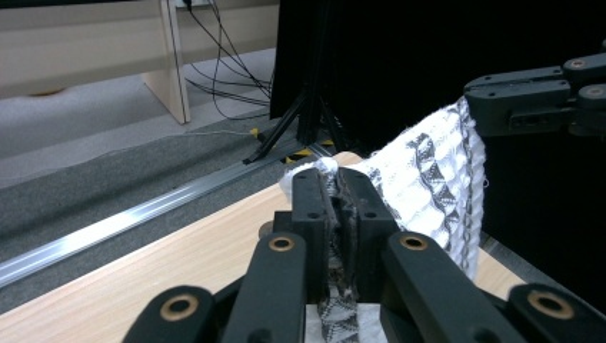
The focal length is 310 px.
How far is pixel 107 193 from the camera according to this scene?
1.260 meters

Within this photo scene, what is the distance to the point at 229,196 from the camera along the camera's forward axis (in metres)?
1.346

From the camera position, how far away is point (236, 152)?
1.544m

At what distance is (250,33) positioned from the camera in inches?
63.44

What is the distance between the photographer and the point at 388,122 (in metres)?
1.238

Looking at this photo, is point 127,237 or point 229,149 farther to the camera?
point 229,149

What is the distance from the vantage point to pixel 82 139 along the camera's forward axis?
1475 mm

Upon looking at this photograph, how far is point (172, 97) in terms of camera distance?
5.297 ft

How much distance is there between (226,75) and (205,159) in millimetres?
860

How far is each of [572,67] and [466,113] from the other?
0.054 metres

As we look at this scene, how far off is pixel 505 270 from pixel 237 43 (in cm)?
153.8

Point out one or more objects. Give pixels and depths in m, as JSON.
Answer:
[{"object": "striped fabric", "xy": [420, 186], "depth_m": 0.114}]

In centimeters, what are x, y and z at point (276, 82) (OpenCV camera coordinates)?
(-12.3, -41.6, 144.0)

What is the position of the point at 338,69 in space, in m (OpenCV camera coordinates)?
(0.153, -0.448, 1.356)

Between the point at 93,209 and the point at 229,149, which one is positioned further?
the point at 229,149

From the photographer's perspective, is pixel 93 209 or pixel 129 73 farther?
pixel 129 73

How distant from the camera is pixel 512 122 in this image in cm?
14.7

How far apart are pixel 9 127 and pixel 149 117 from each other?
60.6 centimetres
